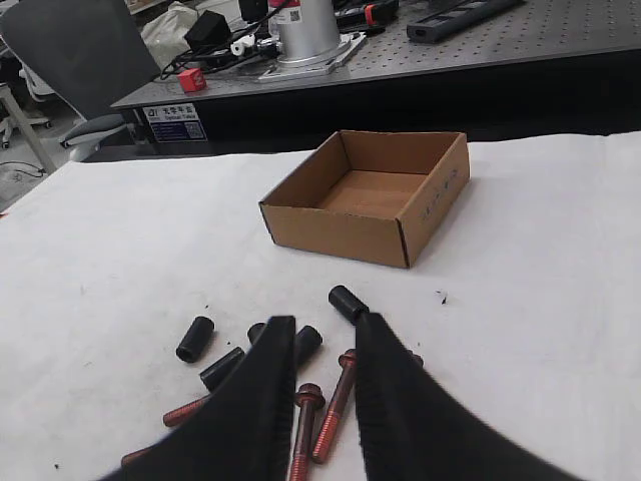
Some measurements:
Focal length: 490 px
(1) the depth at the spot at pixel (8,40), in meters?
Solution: 1.361 meters.
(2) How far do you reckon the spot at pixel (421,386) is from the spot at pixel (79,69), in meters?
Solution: 1.674 meters.
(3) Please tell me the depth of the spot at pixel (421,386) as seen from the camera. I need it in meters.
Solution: 0.090 meters.
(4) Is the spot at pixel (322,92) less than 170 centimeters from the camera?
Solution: Yes.
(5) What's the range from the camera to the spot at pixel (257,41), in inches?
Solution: 33.3 inches.
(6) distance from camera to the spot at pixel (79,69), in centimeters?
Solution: 150.2 centimeters.
